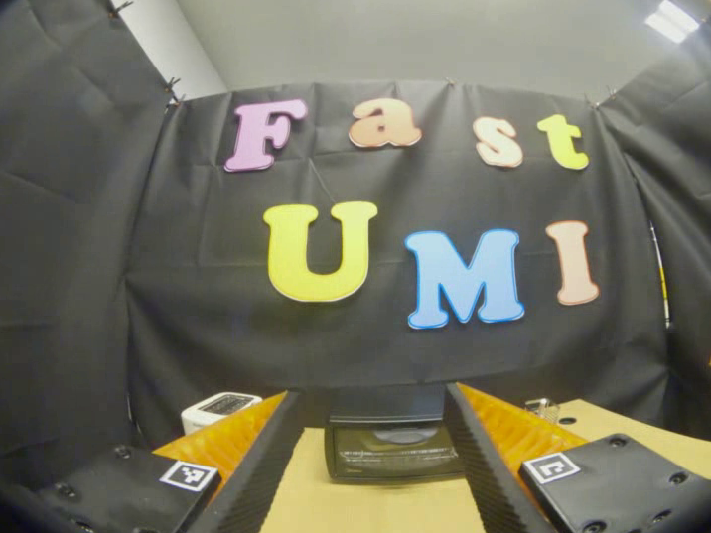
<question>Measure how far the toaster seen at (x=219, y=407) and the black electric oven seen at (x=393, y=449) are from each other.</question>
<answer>approximately 42.1 centimeters</answer>
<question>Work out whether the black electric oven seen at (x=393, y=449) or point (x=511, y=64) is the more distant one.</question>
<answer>point (x=511, y=64)</answer>
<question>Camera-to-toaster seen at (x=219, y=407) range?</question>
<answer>approximately 65.6 centimeters</answer>
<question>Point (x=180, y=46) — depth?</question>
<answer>approximately 159.7 centimeters</answer>
